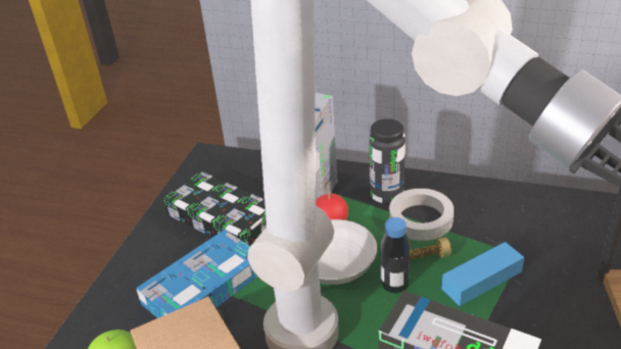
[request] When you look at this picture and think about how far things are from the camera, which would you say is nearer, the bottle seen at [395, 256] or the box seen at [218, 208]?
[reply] The bottle
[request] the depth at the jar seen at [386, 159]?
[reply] 44.9 inches
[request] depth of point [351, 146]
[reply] 57.6 inches
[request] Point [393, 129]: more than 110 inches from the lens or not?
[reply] No
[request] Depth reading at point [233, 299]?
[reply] 41.4 inches
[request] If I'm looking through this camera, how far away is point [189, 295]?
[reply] 39.8 inches
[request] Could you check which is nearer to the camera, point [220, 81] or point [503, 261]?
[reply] Point [503, 261]
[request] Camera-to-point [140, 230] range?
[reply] 47.0 inches
